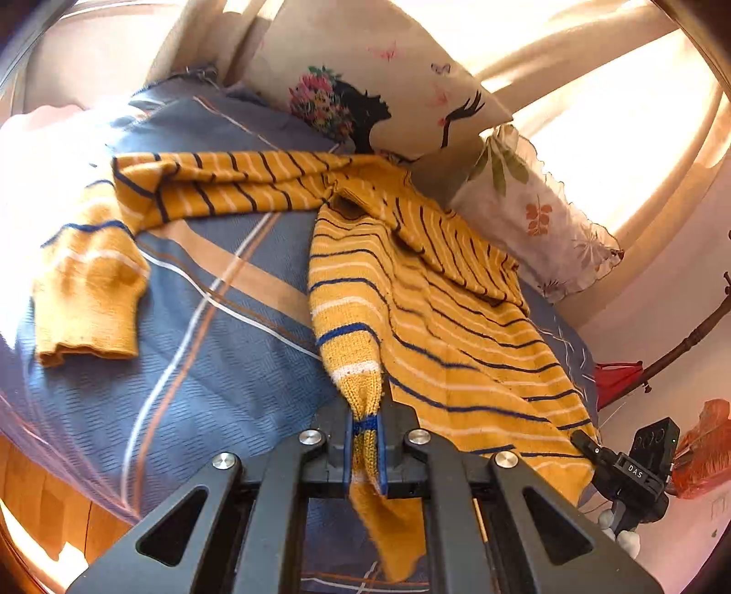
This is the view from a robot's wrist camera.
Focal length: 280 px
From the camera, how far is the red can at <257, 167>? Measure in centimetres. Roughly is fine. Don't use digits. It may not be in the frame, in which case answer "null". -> null
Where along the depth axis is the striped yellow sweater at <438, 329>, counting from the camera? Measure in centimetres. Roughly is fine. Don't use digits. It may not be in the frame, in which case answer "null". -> Twenty-eight centimetres.
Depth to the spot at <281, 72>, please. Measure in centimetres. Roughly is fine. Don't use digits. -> Thirty centimetres.
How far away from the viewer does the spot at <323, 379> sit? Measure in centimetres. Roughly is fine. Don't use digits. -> Nineteen centimetres.
